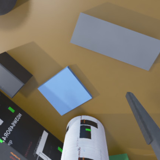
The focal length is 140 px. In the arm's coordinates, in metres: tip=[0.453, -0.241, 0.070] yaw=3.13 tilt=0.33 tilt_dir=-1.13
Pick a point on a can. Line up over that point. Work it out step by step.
Can: pixel (85, 140)
Spot straight below the gripper: (74, 55)
Error right in the picture ≈ 0.024 m
Error up in the picture ≈ -0.115 m
Picture right, in the arm's axes = (cos(yaw), sin(yaw)) = (cos(3.13), sin(3.13)) = (-1.000, 0.012)
Picture up, in the arm's axes = (-sin(yaw), cos(yaw)) = (-0.012, -1.000)
Move = error right × picture right + error up × picture up = 0.024 × (-1.000, 0.012) + (-0.115) × (-0.012, -1.000) = (-0.023, 0.115) m
Target = tip + move = (0.453, -0.241) + (-0.023, 0.115) = (0.430, -0.126) m
Length of the move = √((-0.023)² + 0.115²) = 0.117 m
Lined up before the move (within 0.02 m)? 0.117 ≥ 0.02, so no
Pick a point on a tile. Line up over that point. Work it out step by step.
Tile: pixel (64, 91)
Spot straight below the gripper: (74, 55)
Error right in the picture ≈ -0.014 m
Error up in the picture ≈ -0.064 m
Picture right, in the arm's axes = (cos(yaw), sin(yaw)) = (cos(3.13), sin(3.13)) = (-1.000, 0.012)
Picture up, in the arm's axes = (-sin(yaw), cos(yaw)) = (-0.012, -1.000)
Move = error right × picture right + error up × picture up = -0.014 × (-1.000, 0.012) + (-0.064) × (-0.012, -1.000) = (0.015, 0.064) m
Target = tip + move = (0.453, -0.241) + (0.015, 0.064) = (0.468, -0.177) m
Length of the move = √(0.015² + 0.064²) = 0.066 m
Lined up before the move (within 0.02 m)? 0.066 ≥ 0.02, so no
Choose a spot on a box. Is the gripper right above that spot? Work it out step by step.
Box: pixel (0, 130)
Spot straight below the gripper: (74, 55)
Error right in the picture ≈ -0.111 m
Error up in the picture ≈ -0.112 m
Picture right, in the arm's axes = (cos(yaw), sin(yaw)) = (cos(3.13), sin(3.13)) = (-1.000, 0.012)
Picture up, in the arm's axes = (-sin(yaw), cos(yaw)) = (-0.012, -1.000)
Move = error right × picture right + error up × picture up = -0.111 × (-1.000, 0.012) + (-0.112) × (-0.012, -1.000) = (0.112, 0.111) m
Target = tip + move = (0.453, -0.241) + (0.112, 0.111) = (0.565, -0.130) m
Length of the move = √(0.112² + 0.111²) = 0.158 m
Lined up (within 0.02 m)? 0.158 ≥ 0.02, so no
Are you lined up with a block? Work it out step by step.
Block: pixel (116, 41)
Spot straight below the gripper: (74, 55)
Error right in the picture ≈ 0.059 m
Error up in the picture ≈ 0.028 m
Picture right, in the arm's axes = (cos(yaw), sin(yaw)) = (cos(3.13), sin(3.13)) = (-1.000, 0.012)
Picture up, in the arm's axes = (-sin(yaw), cos(yaw)) = (-0.012, -1.000)
Move = error right × picture right + error up × picture up = 0.059 × (-1.000, 0.012) + 0.028 × (-0.012, -1.000) = (-0.059, -0.027) m
Target = tip + move = (0.453, -0.241) + (-0.059, -0.027) = (0.394, -0.268) m
Length of the move = √((-0.059)² + (-0.027)²) = 0.065 m
Lined up (within 0.02 m)? 0.065 ≥ 0.02, so no
